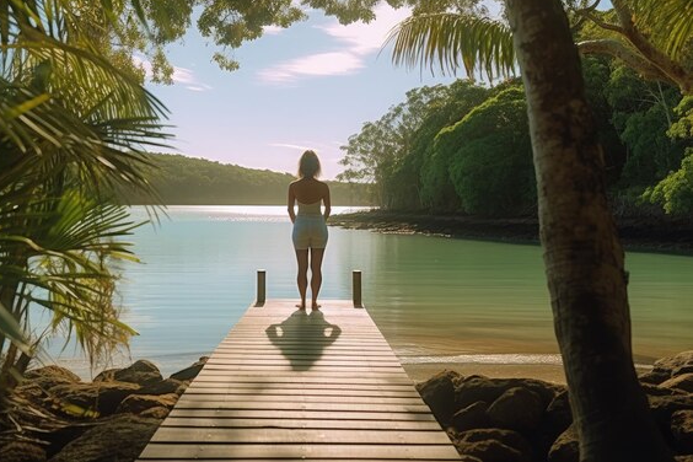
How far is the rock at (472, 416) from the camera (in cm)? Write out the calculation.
Opposite edges: (452, 418), (488, 418)
True span ≈ 32.0 cm
Span in the image = 488 − 452 = 36 px
Focal length ≈ 750 px
Depth = focal length × true span / span in the image = 750 × 32.0 / 36 = 666.7 cm
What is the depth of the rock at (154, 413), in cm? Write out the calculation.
Opposite edges: (139, 412), (168, 412)
True span ≈ 23.6 cm
Span in the image = 168 − 139 = 29 px
Depth = focal length × true span / span in the image = 750 × 23.6 / 29 = 610.3 cm
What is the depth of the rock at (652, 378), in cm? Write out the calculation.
Opposite edges: (639, 375), (669, 377)
True span ≈ 33.1 cm
Span in the image = √((669 − 639)² + (377 − 375)²) = 30 px
Depth = focal length × true span / span in the image = 750 × 33.1 / 30 = 827.5 cm
